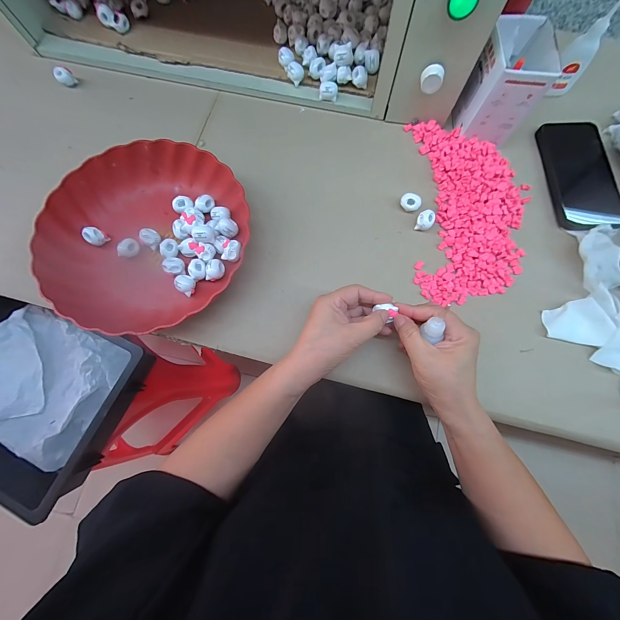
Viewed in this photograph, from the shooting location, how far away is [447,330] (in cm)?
25.0

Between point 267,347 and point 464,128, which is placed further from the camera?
point 464,128

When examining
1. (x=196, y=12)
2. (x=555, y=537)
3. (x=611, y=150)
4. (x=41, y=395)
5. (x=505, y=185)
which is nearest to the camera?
(x=555, y=537)

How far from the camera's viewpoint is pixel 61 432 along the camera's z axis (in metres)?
0.515

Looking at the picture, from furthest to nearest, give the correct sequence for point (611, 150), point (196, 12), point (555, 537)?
point (196, 12), point (611, 150), point (555, 537)

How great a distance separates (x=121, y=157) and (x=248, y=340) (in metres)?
0.291

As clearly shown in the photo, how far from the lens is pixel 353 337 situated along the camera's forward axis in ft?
0.845

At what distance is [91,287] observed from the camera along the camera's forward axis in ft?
1.063

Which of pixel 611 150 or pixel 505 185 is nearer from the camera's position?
pixel 505 185

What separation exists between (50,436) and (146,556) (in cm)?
51.2

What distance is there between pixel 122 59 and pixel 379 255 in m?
0.513

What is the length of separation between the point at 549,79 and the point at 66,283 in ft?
1.941

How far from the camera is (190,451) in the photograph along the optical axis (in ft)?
0.878

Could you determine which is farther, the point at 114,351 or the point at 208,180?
the point at 114,351

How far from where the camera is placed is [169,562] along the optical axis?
0.182 metres

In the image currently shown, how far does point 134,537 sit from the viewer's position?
0.653 ft

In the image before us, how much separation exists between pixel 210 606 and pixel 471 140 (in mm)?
539

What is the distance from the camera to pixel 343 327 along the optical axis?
260mm

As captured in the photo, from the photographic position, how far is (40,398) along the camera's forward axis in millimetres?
551

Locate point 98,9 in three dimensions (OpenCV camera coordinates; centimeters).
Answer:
(-32.8, -46.6, 41.2)

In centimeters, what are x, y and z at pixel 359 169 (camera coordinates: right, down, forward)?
(7.1, -20.2, 38.1)

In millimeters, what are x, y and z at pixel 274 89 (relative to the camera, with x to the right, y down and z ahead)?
(-54, -336, 404)

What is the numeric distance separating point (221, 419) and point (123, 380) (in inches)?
12.82
